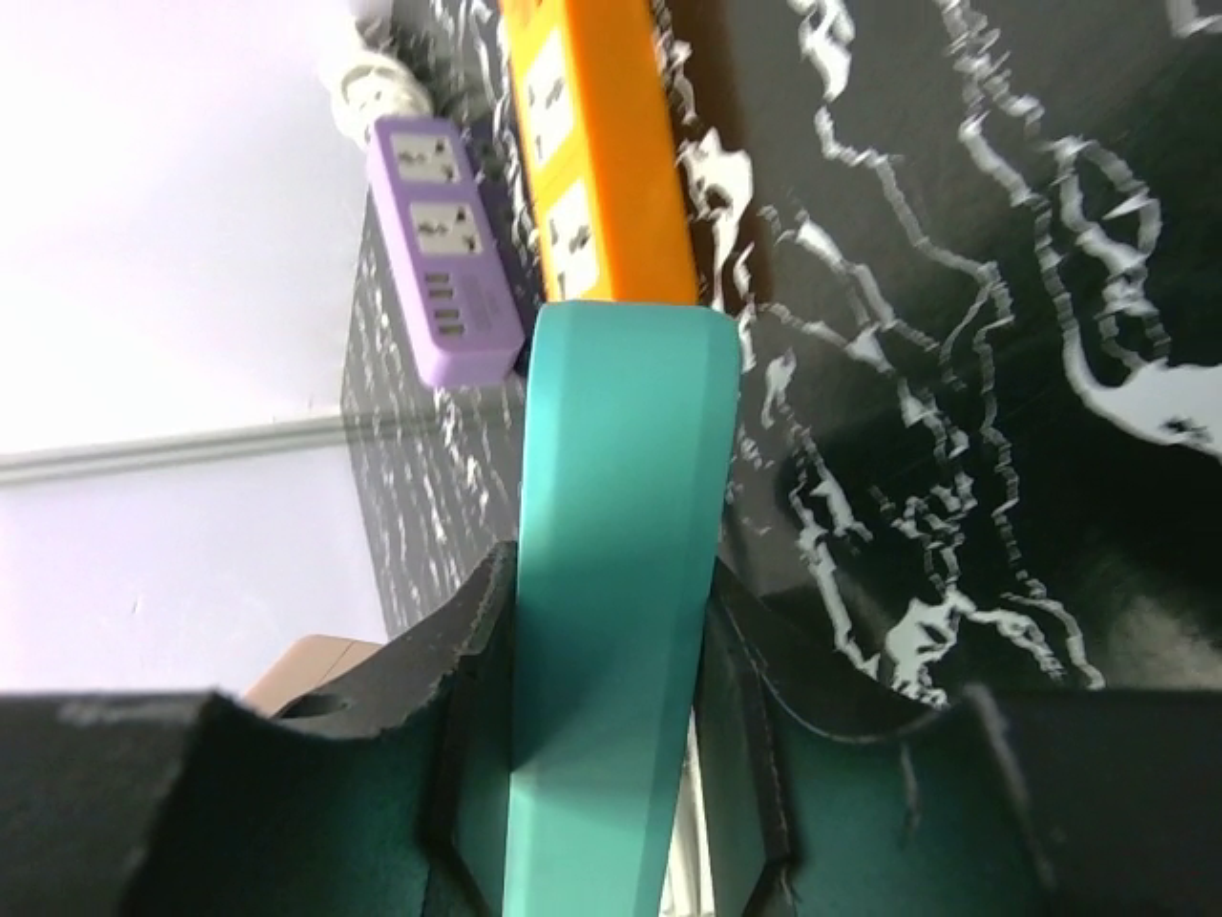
the purple power strip seen at (x=455, y=300) aperture needed: 5.5 cm.
